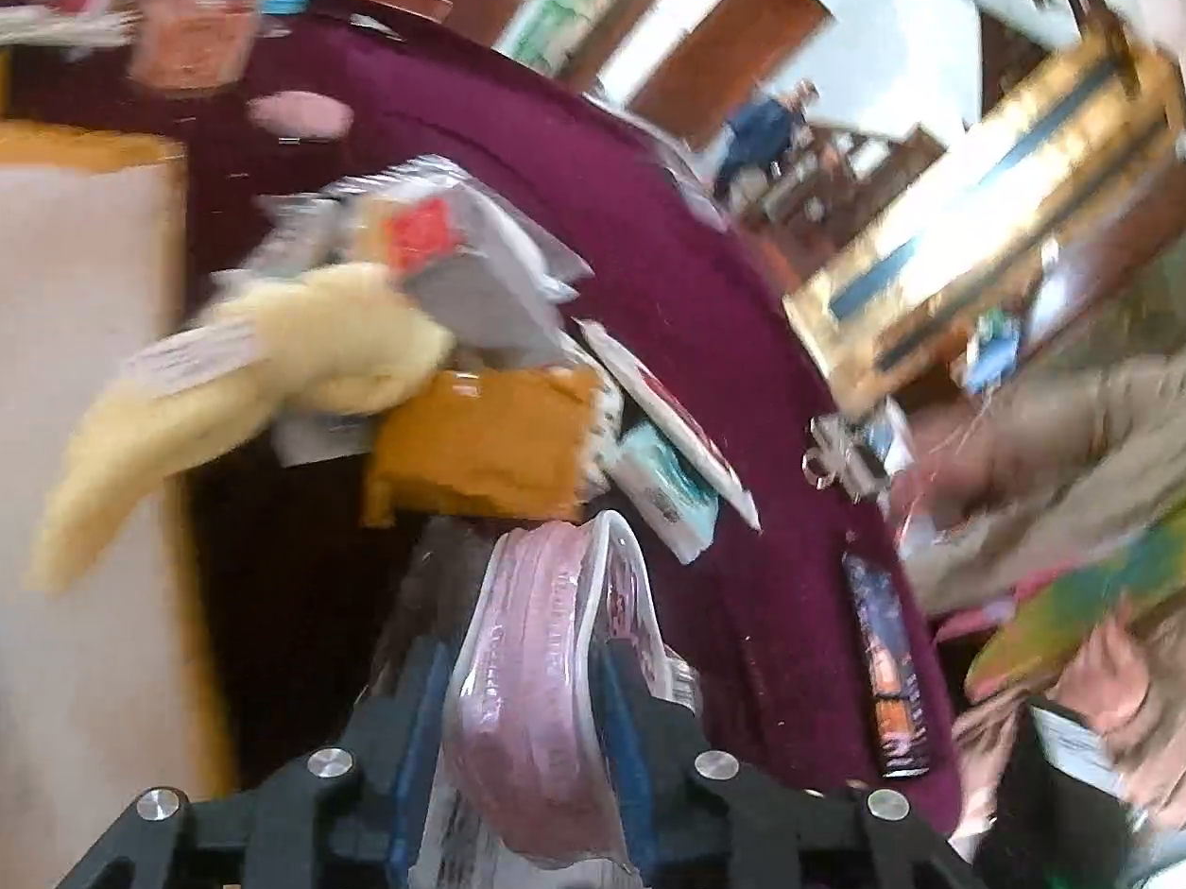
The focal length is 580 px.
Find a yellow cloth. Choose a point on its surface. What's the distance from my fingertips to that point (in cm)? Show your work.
Where the fingertips would meet: at (518, 652), depth ≈ 13.1 cm
Yellow cloth: at (493, 440), depth ≈ 18.9 cm
Forward = object depth − fingertip depth = 18.9 − 13.1 = 5.8 cm
Right of the fingertips ≈ -0.8 cm
Down from the fingertips ≈ -5.4 cm
Distance = √(forward² + right² + down²) = √(5.8² + (-0.8)² + (-5.4)²) = 8.0 cm
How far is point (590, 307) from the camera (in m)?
0.347
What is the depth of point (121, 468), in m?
0.107
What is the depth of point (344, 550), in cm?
18.1
